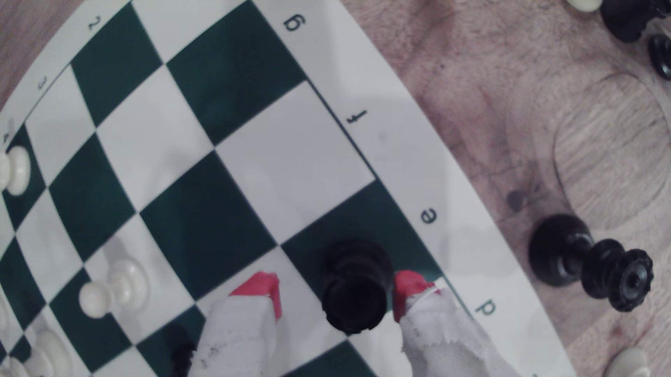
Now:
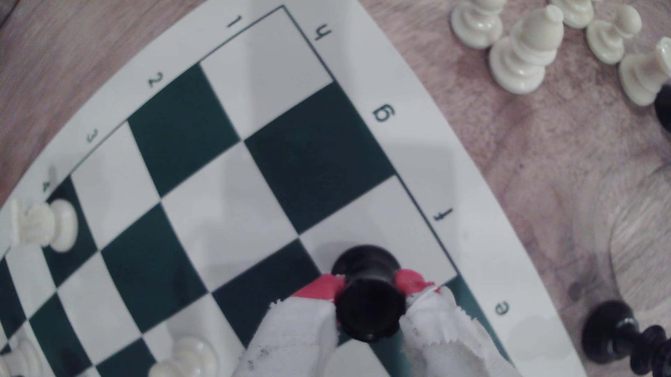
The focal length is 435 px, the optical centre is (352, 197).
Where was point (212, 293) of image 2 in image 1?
[140, 213]
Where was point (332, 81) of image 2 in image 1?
[246, 0]
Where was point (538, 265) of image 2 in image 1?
[467, 169]
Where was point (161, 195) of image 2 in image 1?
[96, 125]
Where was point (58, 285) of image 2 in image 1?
[16, 229]
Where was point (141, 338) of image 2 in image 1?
[83, 268]
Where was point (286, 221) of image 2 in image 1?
[203, 134]
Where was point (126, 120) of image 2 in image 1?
[69, 64]
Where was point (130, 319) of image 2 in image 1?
[74, 251]
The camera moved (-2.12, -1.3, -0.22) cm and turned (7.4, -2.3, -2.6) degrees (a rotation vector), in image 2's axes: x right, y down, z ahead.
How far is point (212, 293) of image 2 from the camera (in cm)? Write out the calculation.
In image 1: (140, 213)
Lens distortion: too large to triangulate
Estimated depth: about 13.8 cm
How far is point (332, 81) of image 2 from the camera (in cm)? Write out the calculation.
In image 1: (246, 0)
Lens distortion: too large to triangulate
Estimated depth: about 14.1 cm
